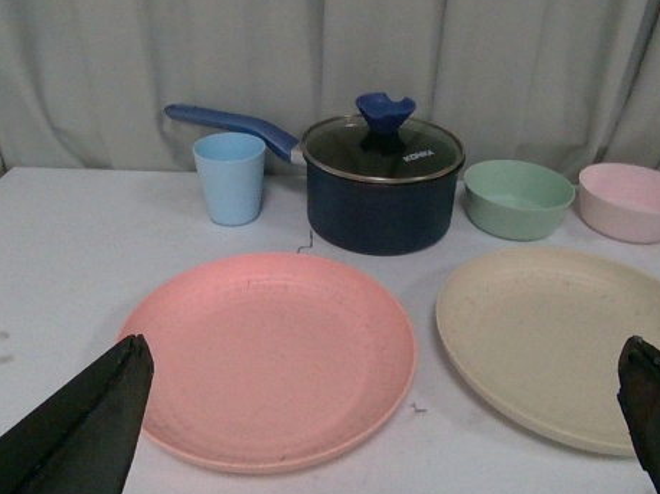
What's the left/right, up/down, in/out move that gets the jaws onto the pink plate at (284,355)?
Left by 3.7 centimeters, down by 25.0 centimeters and forward by 26.3 centimeters.

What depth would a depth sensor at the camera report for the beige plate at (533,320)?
About 49.3 centimeters.

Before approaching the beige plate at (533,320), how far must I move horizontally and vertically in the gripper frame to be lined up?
Right by 17.5 centimeters and down by 25.2 centimeters.

